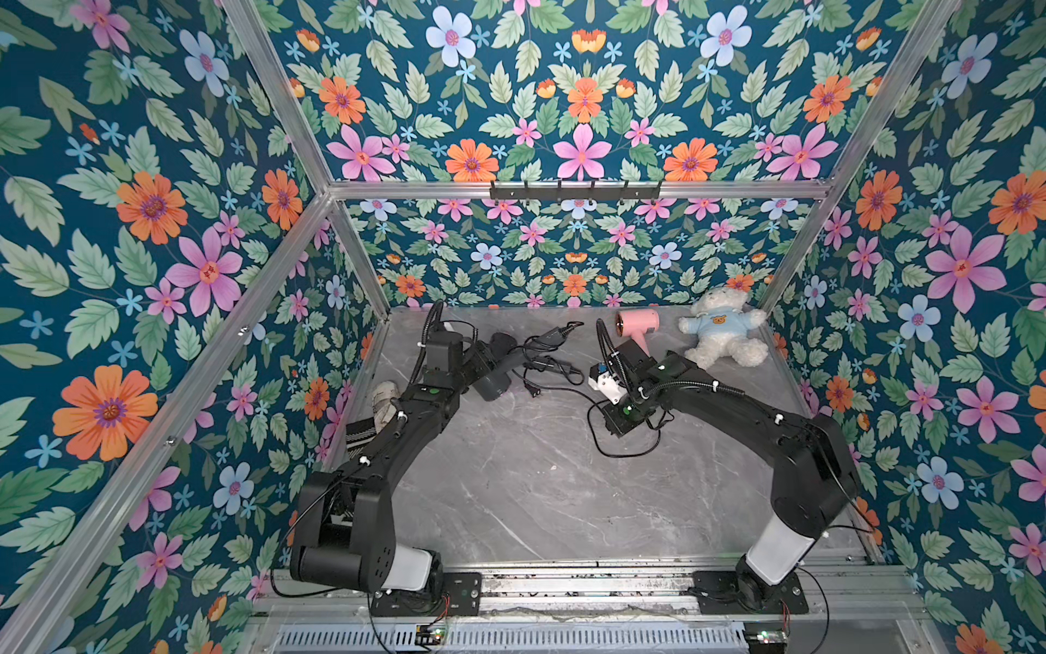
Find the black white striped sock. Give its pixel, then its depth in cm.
(357, 431), 96.2 cm
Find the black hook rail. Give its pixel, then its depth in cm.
(526, 193), 93.4 cm
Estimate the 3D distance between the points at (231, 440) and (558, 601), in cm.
65.8
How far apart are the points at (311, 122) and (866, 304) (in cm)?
126.0
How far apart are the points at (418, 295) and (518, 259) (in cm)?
34.6
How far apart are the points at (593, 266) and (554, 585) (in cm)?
79.5
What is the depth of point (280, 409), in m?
0.832
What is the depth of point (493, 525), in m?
0.840
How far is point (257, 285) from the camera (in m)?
0.730
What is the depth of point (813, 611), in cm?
73.9
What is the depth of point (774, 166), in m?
0.917
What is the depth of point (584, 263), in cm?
114.3
